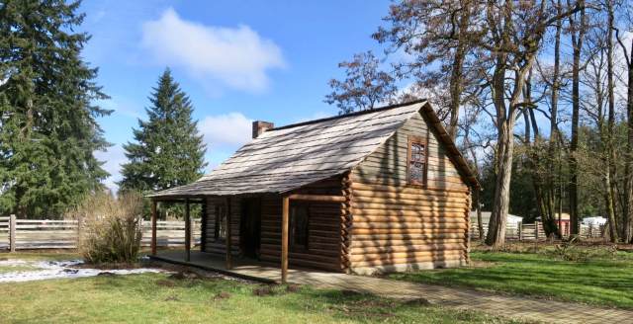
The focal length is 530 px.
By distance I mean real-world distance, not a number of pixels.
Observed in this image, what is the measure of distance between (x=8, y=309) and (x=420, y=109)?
12476 mm

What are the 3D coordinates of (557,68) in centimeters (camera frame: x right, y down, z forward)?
(1518, -589, 3353)

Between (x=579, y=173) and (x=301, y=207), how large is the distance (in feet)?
65.3

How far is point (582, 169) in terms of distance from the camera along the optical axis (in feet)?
95.7

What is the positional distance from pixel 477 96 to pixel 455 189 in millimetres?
12406

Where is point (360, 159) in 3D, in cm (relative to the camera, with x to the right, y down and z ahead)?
(123, -7, 1491)

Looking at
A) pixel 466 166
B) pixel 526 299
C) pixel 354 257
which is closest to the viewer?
pixel 526 299

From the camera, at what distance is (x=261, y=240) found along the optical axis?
18.0 meters

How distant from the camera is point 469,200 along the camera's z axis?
1895 centimetres

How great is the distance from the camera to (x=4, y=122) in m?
32.9

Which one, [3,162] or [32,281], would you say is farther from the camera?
[3,162]

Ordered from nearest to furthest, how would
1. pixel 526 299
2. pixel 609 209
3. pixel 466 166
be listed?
pixel 526 299, pixel 466 166, pixel 609 209

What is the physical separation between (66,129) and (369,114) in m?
25.6

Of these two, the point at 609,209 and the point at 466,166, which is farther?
the point at 609,209

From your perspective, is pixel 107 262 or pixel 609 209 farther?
pixel 609 209

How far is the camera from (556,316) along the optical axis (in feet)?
31.6

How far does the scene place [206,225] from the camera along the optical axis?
22.1 metres

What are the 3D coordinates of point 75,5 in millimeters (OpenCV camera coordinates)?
(-16331, -10630, 36062)

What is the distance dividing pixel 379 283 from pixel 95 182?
113 feet

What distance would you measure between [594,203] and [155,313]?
59.1 meters

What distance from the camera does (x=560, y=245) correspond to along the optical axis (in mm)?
24688

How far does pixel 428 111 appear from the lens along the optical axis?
17.2m

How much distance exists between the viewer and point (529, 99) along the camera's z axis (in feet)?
118
